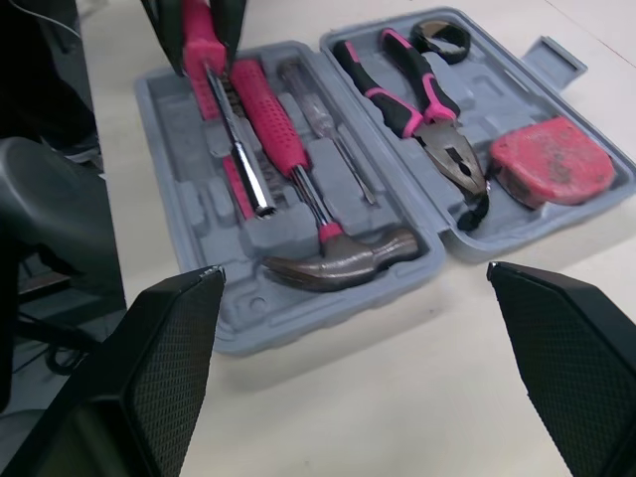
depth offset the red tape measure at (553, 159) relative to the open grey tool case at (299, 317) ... 4.7 cm.
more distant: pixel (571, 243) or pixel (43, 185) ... Pixel (43, 185).
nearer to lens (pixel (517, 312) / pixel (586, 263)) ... Pixel (517, 312).
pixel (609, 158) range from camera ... 21.8 cm.
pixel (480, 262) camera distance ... 20.5 cm.
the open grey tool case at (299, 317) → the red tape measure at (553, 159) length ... 16.8 cm.
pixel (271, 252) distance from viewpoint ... 19.3 cm.
